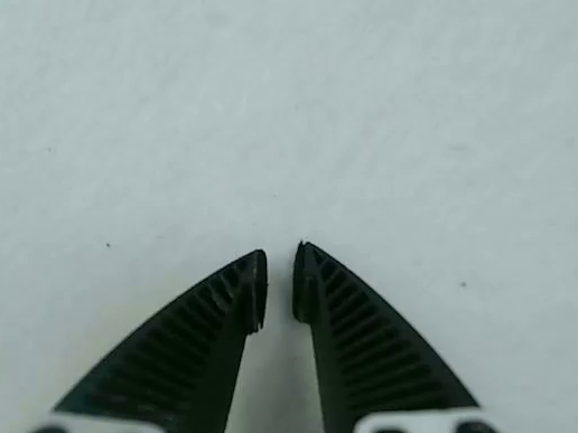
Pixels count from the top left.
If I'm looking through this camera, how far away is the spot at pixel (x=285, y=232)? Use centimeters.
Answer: roughly 15.9 centimeters
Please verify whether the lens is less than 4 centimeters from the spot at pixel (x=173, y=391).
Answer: no
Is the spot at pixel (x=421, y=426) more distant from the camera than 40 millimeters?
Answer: yes
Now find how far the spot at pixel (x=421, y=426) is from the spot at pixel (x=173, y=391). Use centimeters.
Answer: roughly 4.2 centimeters
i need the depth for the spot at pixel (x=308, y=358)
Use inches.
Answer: roughly 6.1 inches
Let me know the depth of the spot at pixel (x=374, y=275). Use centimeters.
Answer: roughly 15.5 centimeters
